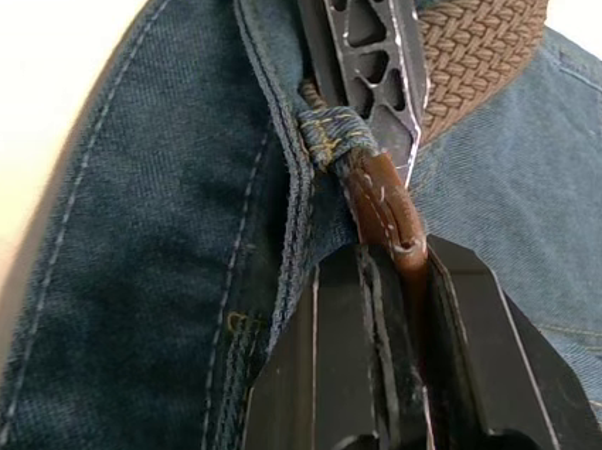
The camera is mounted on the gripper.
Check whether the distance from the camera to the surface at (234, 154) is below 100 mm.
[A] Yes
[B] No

B

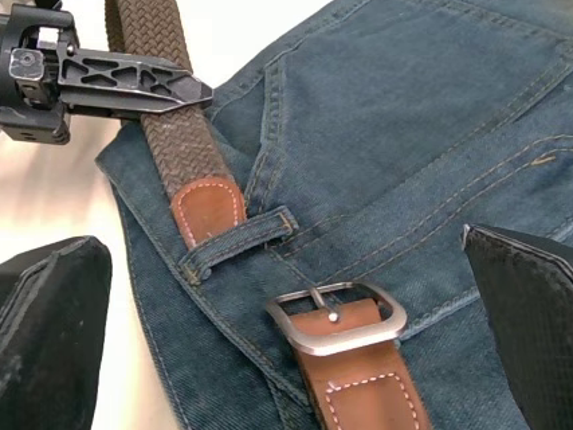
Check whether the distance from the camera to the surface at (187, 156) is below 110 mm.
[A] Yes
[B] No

B

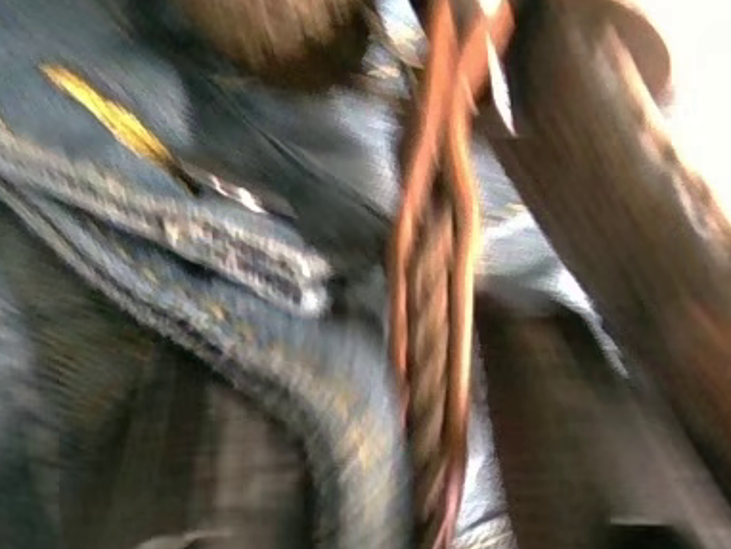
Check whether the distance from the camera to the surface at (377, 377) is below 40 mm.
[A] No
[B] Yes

A

